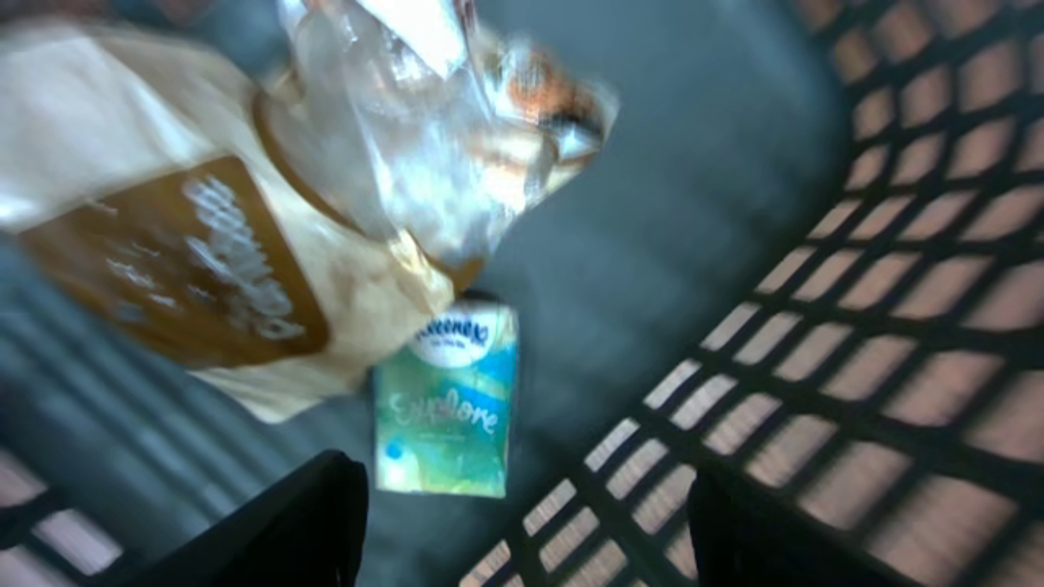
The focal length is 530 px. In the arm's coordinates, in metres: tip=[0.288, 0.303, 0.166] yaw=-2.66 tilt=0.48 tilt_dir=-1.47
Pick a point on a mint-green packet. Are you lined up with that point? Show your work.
Mint-green packet: at (444, 383)
Going straight down, the gripper lands at: (465, 374)
Offset right in the image ~ -0.008 m
Offset up in the image ~ -0.004 m
Image right, in the arm's axes = (cos(yaw), sin(yaw)) = (cos(-2.66), sin(-2.66)) = (-0.886, -0.463)
Image up, in the arm's axes = (-sin(yaw), cos(yaw)) = (0.463, -0.886)
Move = offset right * image right + offset up * image up = -0.008 * (-0.886, -0.463) + (-0.004) * (0.463, -0.886) = (0.005, 0.007) m
Target = tip + move = (0.288, 0.303) + (0.005, 0.007) = (0.293, 0.310) m
Distance to move = sqrt(0.005**2 + 0.007**2) = 0.009 m
Lined up (within 0.02 m)? 0.009 < 0.02, so yes
